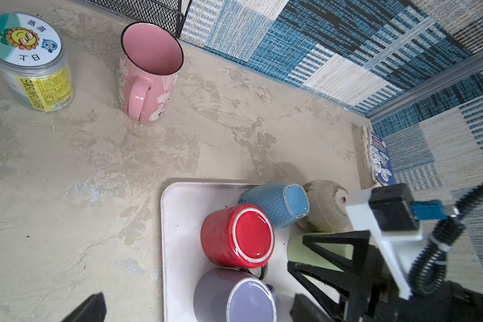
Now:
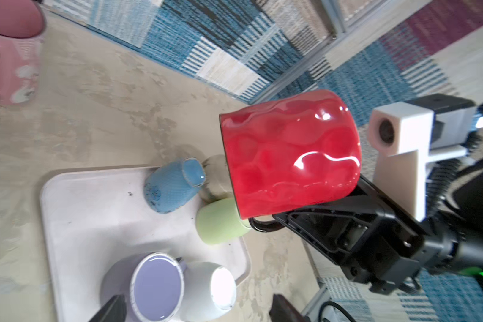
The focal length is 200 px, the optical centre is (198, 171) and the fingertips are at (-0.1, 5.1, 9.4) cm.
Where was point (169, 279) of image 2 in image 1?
[262, 309]
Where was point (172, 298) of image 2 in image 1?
out of view
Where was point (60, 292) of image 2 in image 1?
[166, 284]
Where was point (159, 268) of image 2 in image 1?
[254, 296]
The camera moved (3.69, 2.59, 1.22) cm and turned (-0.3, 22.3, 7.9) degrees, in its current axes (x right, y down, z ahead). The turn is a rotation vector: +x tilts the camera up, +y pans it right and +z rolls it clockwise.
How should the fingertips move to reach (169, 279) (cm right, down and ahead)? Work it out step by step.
In image 1: (262, 309)
Lens distortion: small
Without the rotation = (262, 309) rotated by (0.3, -22.3, -7.9) degrees = (199, 295)
Disparity in x = 199 - 169 = 30 px
Pixels from centre = 199 - 198 = 1 px
Depth = (focal length * move right - pixels from centre * move ahead) / disparity = (200 * 3.69 - 1 * 1.22) / 30 = (738 - 1.22) / 30 = 736.78 / 30 = 24.6 cm
Right of the camera ≈ -3.6 cm
Down from the camera ≈ 12.4 cm
From the fingertips = (right, down, depth) - fingertips = (-3.6, 12.4, 24.6) - (-0.1, 5.1, 9.4) = (-3.5, 7.3, 15.2) cm
Between the fingers? no
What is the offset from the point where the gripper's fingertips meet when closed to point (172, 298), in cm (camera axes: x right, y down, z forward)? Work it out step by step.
In image 1: out of view, so can't triangulate
Depth by eye ≈ 24.9 cm
Right of the camera ≈ -3.2 cm
Down from the camera ≈ 14.7 cm
From the fingertips = (right, down, depth) - fingertips = (-3.2, 14.7, 24.9) - (-0.1, 5.1, 9.4) = (-3.1, 9.6, 15.5) cm
Between the fingers? no
